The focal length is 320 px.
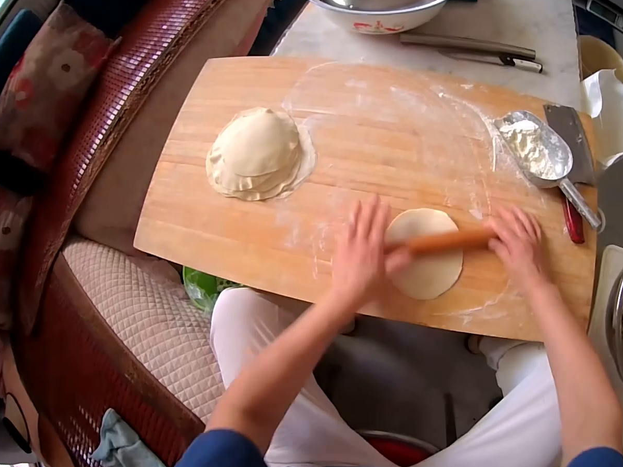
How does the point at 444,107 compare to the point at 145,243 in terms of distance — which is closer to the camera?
the point at 444,107

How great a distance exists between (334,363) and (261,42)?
1235 mm

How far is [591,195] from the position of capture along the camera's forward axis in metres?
0.425

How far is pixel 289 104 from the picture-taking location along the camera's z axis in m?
0.627

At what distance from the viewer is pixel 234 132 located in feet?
1.940

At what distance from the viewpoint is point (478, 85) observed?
0.544 metres

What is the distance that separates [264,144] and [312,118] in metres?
0.113

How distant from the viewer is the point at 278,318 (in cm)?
55.3

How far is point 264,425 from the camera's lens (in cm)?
34.0

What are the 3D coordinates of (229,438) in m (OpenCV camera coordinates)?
(-0.100, 0.211, 0.280)

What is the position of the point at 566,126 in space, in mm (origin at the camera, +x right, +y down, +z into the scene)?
(501, -225, 468)

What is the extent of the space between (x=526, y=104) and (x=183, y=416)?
39.01 inches

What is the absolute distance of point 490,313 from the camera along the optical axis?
45.4 centimetres

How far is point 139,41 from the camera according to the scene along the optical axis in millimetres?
916

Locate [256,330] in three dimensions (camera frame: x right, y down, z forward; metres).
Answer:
(-0.091, 0.150, 0.483)

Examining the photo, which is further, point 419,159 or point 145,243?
point 145,243

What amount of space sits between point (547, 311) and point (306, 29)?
79.7cm

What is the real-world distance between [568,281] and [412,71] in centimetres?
52.9

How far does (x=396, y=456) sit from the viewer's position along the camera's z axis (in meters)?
0.433

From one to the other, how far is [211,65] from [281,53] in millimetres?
188
